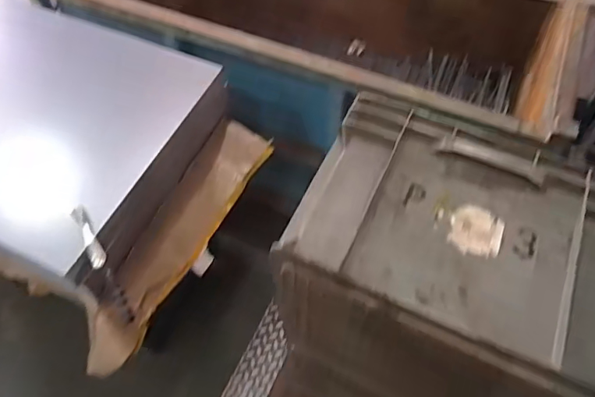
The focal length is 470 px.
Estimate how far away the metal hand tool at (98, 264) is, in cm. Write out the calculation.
Edges: (74, 208), (127, 322)
True size across the view ≈ 23.8 cm
Size in the image = √((127 − 74)² + (322 − 208)²) = 126 px
Depth = focal length × true size ÷ size in the image = 470 × 23.8 ÷ 126 = 88.8 cm
